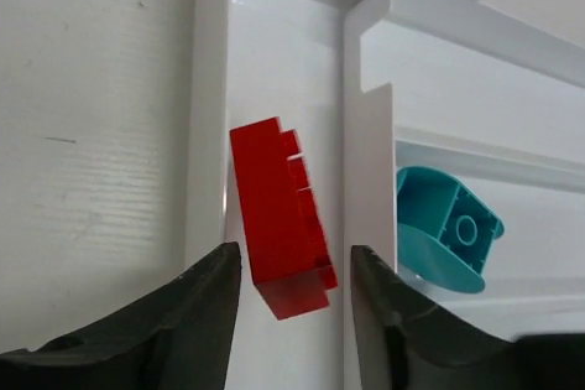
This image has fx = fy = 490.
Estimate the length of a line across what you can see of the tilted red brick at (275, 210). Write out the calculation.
Actual size: about 7.0 cm
Edges: (251, 124), (304, 314)
Size in pixels = sqrt((304 - 251)^2 + (314 - 124)^2) = 197 px
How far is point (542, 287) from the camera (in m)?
0.306
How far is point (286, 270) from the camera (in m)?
0.147
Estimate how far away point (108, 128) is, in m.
0.184
